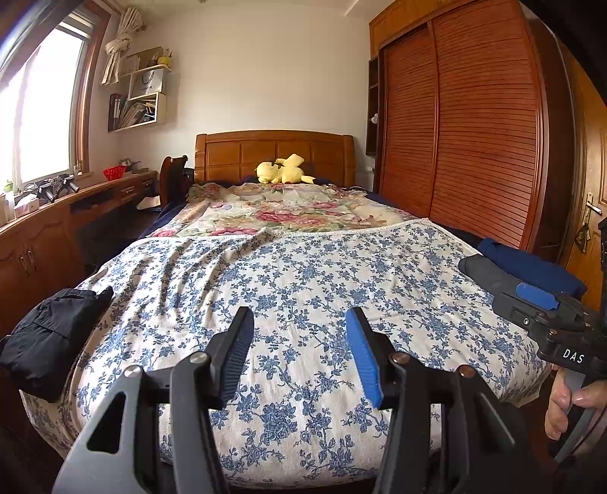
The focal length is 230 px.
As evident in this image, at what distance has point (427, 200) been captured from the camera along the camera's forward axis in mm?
1250

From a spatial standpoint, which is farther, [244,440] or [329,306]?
[329,306]

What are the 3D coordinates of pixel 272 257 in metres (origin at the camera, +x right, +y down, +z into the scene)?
(-0.096, 0.015, 0.758)

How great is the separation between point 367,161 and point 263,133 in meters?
1.07

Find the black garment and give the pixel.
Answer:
(49,334)

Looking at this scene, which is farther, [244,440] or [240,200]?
[240,200]

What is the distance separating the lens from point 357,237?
926 millimetres

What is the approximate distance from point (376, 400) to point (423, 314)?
494 mm

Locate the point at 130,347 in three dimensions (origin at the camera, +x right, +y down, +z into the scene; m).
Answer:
(-0.326, 0.180, 0.327)

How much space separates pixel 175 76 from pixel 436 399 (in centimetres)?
256.9

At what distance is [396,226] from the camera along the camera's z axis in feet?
3.25

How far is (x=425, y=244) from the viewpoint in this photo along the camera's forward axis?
831 millimetres

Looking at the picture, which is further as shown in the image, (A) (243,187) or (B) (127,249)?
(A) (243,187)

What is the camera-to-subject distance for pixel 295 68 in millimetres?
1705

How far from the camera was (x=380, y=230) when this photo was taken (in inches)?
38.68

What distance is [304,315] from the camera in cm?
48.5

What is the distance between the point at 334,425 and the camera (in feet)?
0.79

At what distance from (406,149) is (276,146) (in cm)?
110.6
